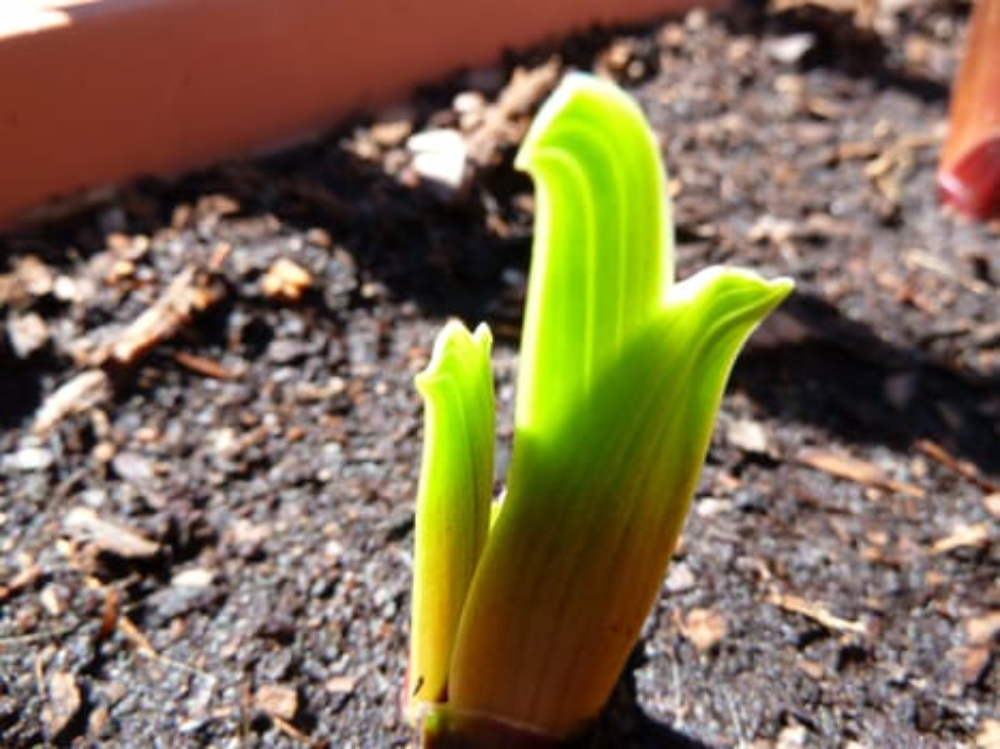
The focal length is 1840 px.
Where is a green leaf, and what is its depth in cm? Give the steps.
Location: (596, 422)
Edge pixels: (544, 730), (641, 114)
Size in pixels = sqrt((641 - 544)**2 + (730 - 114)**2) = 624 px
Actual size ~ 6.8 cm
Distance from the camera = focal length * actual size / size in pixels = 1840 * 6.8 / 624 = 20.1 cm
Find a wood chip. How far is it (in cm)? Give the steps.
Location: (163, 317)
Edge pixels: (95, 364), (215, 277)
Size in pixels = sqrt((215 - 95)**2 + (364 - 277)**2) = 148 px
Actual size ~ 2.3 cm
Distance from the camera = focal length * actual size / size in pixels = 1840 * 2.3 / 148 = 28.6 cm
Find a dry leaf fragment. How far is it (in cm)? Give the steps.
Location: (855, 471)
Edge pixels: (799, 452), (923, 493)
Size in pixels = sqrt((923 - 799)**2 + (493 - 452)**2) = 131 px
Actual size ~ 2.0 cm
Distance from the camera = focal length * actual size / size in pixels = 1840 * 2.0 / 131 = 28.1 cm
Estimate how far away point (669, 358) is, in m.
0.20
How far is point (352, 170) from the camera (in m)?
0.32
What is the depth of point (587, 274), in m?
0.20
